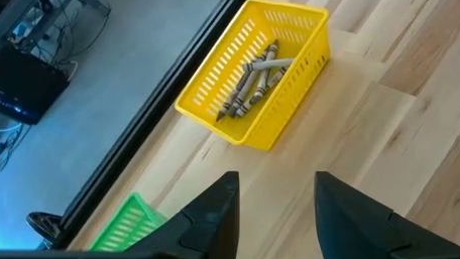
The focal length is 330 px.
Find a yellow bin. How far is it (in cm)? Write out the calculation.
Position in the image: (269, 19)
Endpoints: (217, 133), (301, 5)
Size in the image = √((301 - 217)² + (133 - 5)²) = 153 px
True size ≈ 16.5 cm
Depth = focal length × true size / size in the image = 330 × 16.5 / 153 = 35.6 cm
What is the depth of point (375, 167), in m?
0.28
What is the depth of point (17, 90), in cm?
245.9
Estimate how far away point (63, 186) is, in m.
2.09
